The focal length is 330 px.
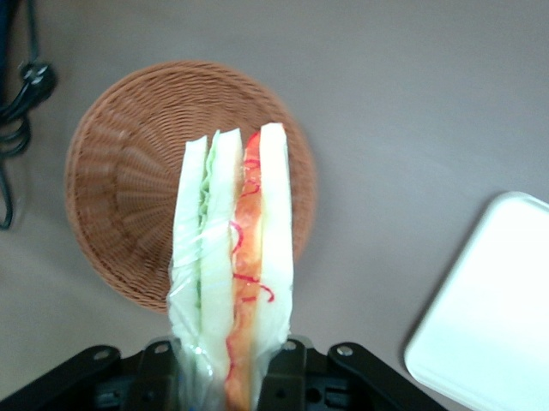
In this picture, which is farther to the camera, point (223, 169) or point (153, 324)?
point (153, 324)

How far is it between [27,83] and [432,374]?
0.637 meters

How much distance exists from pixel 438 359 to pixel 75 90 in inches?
23.05

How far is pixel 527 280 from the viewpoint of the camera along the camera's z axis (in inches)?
15.89

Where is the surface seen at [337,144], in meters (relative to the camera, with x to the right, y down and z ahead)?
(0.075, -0.081, 0.409)

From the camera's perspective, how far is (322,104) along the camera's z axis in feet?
1.331

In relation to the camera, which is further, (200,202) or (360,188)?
(360,188)

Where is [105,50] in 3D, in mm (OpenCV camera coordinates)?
(-219, -205, 423)

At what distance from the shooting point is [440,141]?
39.8 cm

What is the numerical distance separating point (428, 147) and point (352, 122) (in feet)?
0.313

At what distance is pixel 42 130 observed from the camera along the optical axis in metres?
0.443

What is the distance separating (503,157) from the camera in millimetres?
393

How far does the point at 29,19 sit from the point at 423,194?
1.787ft

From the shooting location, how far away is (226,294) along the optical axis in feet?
0.356

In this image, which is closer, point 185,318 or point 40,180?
point 185,318

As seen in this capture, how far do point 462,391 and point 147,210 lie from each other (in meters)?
0.469

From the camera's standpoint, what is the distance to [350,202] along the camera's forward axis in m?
0.415

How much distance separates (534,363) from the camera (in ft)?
1.356

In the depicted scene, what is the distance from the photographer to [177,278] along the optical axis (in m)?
0.115

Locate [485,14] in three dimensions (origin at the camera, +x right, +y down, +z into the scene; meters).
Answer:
(0.239, -0.224, 0.379)

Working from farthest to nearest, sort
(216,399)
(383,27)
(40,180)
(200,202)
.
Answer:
1. (40,180)
2. (383,27)
3. (200,202)
4. (216,399)

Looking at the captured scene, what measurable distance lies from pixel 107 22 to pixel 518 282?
0.606 meters

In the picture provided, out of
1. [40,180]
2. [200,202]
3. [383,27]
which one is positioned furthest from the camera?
[40,180]
